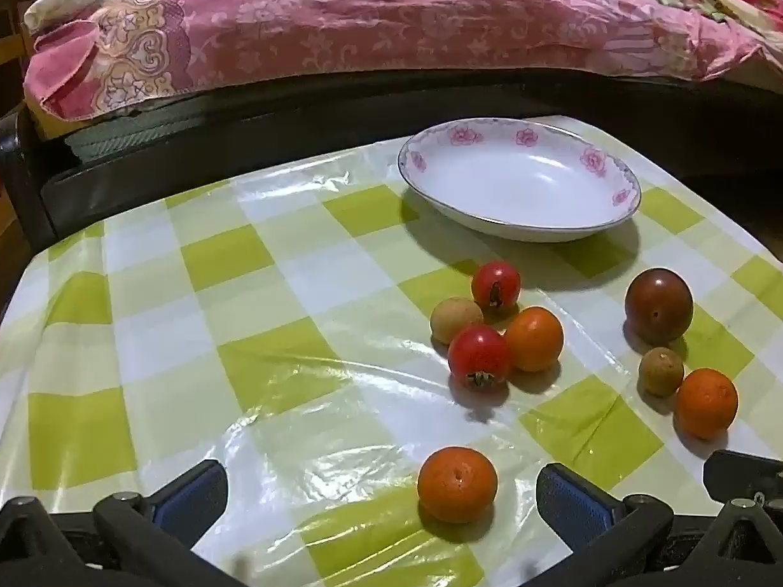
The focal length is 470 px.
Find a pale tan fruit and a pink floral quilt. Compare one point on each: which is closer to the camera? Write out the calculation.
Pale tan fruit: at (455, 318), depth ≈ 23.4 cm
Pink floral quilt: at (378, 23), depth ≈ 33.9 cm
Compare the depths: 23.4 < 33.9
Closer to the camera: pale tan fruit
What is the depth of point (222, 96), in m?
0.347
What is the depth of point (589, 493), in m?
0.104
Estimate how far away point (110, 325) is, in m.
0.257
